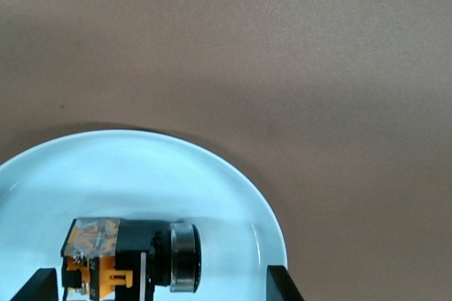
### So is the light blue plate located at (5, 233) left of the fingers, or right of them?
Left, that's it.

### Quick check: fingertips to the light blue plate, along the approach axis, how far? [cm]
That'd be 2.9 cm.

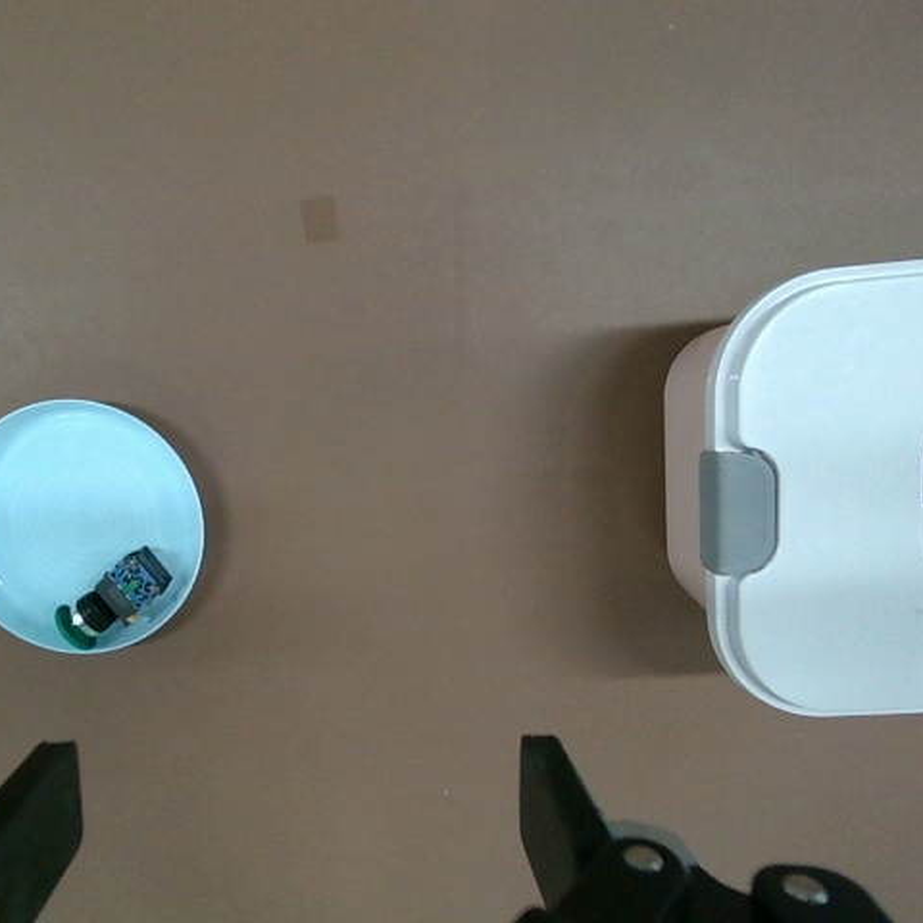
### So is the light blue plate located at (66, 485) left of the fingers, or right of them?
Left, that's it.

### Quick check: fingertips to the light blue plate, along the approach axis, how far? [cm]
That'd be 38.1 cm.

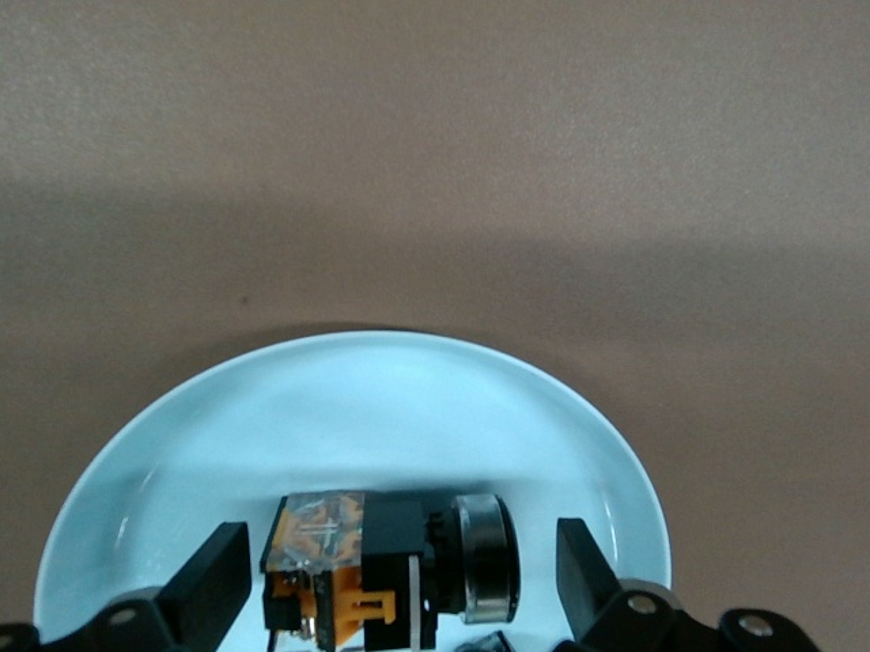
### So is the light blue plate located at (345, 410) left of the fingers, or right of them?
Left, that's it.

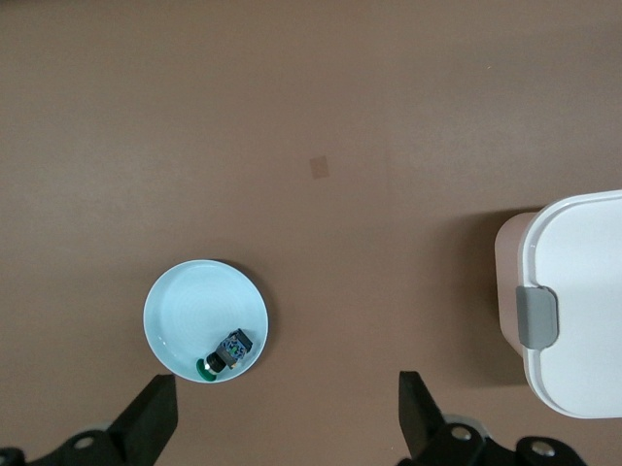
### So is the light blue plate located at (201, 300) left of the fingers, or right of them?
Left, that's it.

